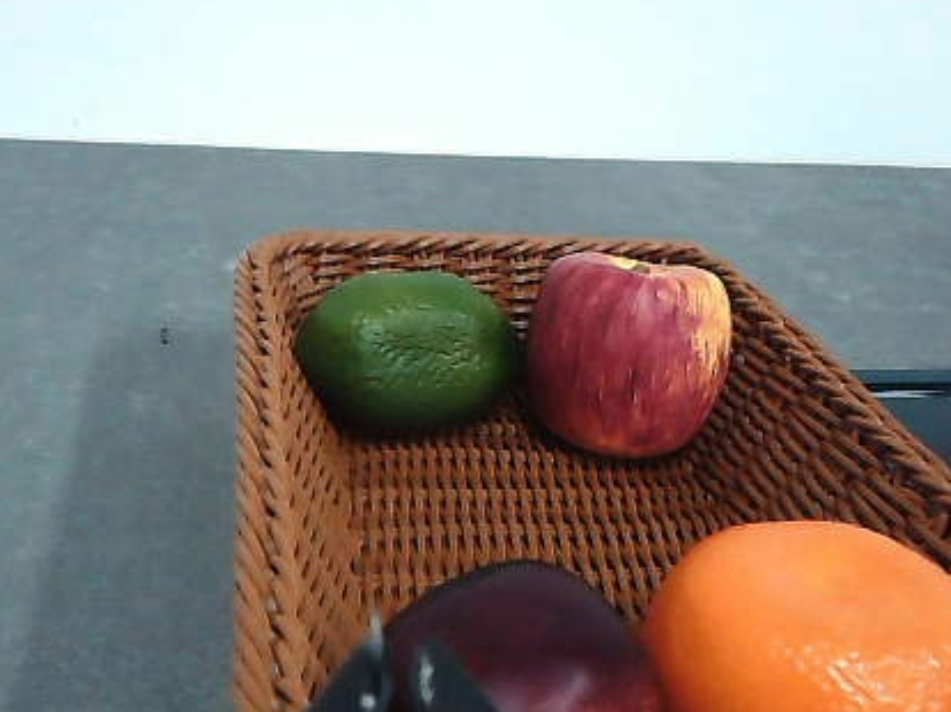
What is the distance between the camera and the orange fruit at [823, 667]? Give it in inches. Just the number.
8.6

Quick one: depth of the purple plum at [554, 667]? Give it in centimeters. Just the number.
20.8

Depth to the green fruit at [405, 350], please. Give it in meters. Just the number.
0.355

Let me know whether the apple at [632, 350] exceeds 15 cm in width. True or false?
false

